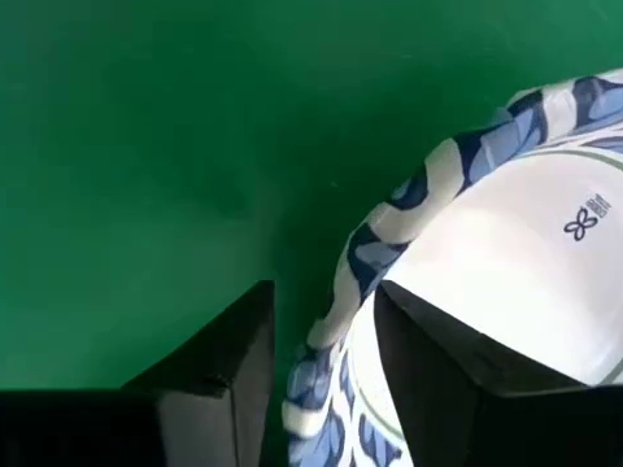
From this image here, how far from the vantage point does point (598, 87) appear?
3.52 inches

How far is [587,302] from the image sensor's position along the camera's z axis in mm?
157

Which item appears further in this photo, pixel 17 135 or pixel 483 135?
pixel 17 135

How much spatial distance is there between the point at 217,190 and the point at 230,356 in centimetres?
7.3

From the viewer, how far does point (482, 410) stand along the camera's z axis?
62mm

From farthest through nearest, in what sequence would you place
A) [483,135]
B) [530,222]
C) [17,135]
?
[530,222], [17,135], [483,135]

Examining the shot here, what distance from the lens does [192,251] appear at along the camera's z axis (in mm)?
134

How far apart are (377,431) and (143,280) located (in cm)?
9.1

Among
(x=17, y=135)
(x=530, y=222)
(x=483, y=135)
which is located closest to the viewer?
(x=483, y=135)

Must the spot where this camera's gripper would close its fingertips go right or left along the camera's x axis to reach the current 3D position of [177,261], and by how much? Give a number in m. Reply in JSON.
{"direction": "left", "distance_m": 0.049}

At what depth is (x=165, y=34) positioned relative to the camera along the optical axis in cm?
11.4

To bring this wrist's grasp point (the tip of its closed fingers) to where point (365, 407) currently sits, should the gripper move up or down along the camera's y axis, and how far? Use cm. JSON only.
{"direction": "down", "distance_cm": 3.7}

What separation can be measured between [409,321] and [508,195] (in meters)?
0.077

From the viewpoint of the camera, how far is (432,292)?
5.60 inches

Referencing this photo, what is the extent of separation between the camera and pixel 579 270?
153mm

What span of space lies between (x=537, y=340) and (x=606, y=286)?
0.031 metres

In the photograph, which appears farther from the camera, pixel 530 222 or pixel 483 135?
pixel 530 222

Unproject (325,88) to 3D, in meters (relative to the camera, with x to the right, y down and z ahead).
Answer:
(0.004, -0.043, 0.126)

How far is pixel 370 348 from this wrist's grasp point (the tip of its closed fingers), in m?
0.034

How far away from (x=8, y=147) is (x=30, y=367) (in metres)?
0.074

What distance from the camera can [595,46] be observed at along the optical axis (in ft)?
0.444

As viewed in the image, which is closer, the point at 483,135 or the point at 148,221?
the point at 483,135

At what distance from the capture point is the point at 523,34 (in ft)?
0.431

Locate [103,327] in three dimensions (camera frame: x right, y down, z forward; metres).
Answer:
(-0.070, 0.031, 0.137)

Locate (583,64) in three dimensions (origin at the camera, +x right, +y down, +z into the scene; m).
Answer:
(0.086, -0.054, 0.137)

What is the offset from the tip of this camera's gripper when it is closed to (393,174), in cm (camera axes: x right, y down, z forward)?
(2.1, -3.8, 2.6)

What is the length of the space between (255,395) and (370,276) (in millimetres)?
36
